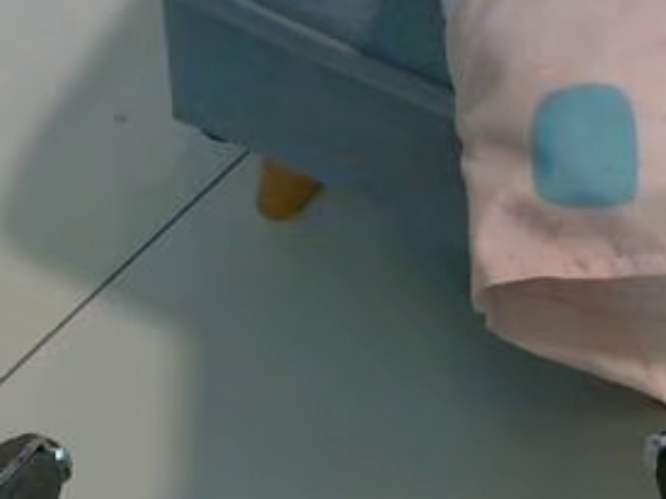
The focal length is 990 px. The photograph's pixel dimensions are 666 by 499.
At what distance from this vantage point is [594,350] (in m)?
0.387

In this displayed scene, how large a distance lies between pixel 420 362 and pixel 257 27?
39.3 centimetres

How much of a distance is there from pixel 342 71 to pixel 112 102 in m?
0.480

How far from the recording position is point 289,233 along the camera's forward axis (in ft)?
2.992

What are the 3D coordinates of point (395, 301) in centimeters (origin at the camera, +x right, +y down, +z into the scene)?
(5.5, 4.7, 88.7)

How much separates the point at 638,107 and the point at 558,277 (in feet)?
0.208

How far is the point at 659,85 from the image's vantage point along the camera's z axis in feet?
1.135

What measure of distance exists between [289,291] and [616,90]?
55.8 centimetres

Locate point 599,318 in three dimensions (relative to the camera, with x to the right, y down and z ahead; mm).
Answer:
(100, 26, 377)

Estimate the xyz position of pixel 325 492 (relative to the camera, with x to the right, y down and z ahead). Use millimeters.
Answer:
(-6, 199, 794)

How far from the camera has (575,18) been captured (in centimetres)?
36.3

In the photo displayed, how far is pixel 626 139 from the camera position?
34.2 centimetres

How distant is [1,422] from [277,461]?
0.749 feet

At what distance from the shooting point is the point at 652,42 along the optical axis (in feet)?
1.153

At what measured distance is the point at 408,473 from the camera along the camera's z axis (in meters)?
0.810

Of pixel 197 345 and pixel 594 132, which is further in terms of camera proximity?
pixel 197 345

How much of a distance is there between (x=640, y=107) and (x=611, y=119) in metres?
0.010

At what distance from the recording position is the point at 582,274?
13.40 inches

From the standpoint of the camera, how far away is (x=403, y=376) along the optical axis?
0.852 m
